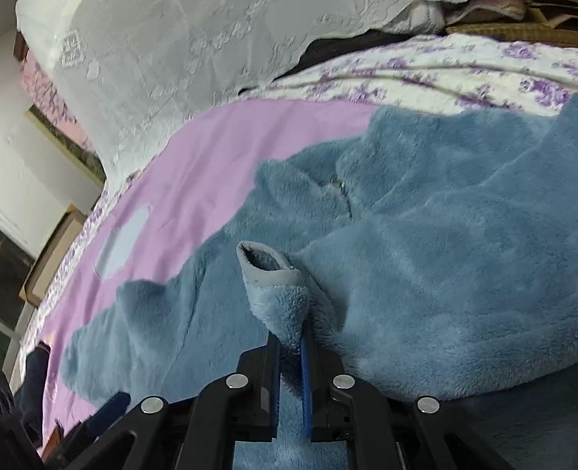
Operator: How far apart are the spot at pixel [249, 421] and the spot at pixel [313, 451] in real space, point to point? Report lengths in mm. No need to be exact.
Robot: 57mm
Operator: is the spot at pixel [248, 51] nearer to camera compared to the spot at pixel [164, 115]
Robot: Yes
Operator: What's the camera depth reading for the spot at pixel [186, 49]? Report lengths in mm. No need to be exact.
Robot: 527mm
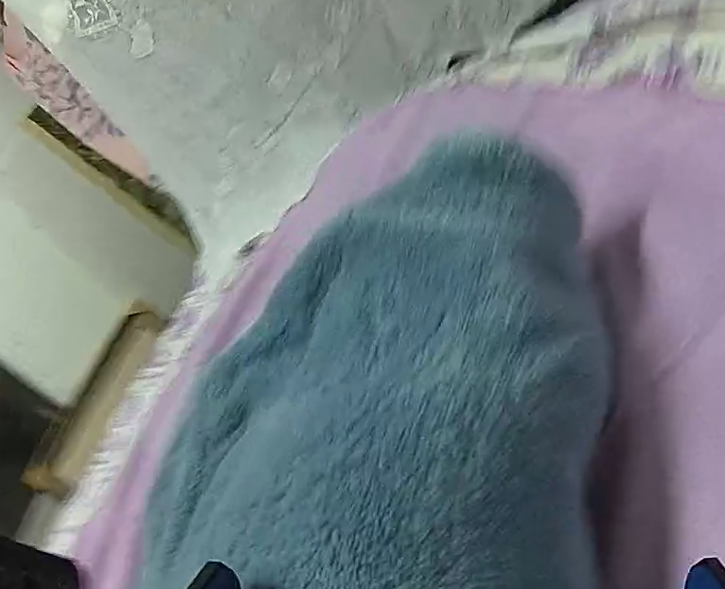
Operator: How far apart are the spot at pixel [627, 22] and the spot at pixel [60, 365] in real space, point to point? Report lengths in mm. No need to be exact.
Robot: 1774mm
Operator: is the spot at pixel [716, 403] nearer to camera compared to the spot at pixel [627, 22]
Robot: Yes
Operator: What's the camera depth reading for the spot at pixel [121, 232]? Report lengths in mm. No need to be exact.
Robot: 1740mm
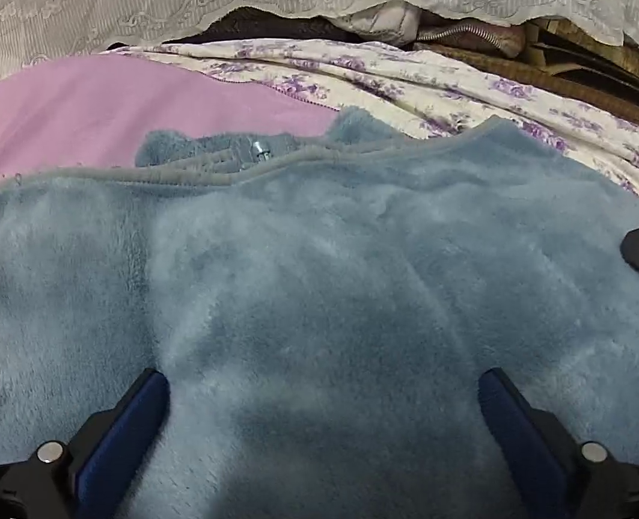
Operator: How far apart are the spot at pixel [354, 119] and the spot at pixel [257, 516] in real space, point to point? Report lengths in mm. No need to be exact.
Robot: 215mm
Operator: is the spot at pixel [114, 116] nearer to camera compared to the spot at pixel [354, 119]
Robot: No
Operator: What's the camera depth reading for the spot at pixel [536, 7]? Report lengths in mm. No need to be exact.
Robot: 352mm
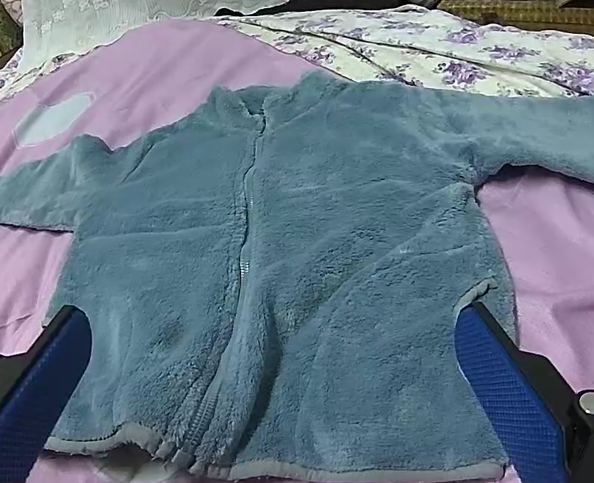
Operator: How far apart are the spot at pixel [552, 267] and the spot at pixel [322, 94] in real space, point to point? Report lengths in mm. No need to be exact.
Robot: 331mm
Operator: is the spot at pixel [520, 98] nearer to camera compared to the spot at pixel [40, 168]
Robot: Yes
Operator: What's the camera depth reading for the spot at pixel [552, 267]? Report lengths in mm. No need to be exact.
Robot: 292mm
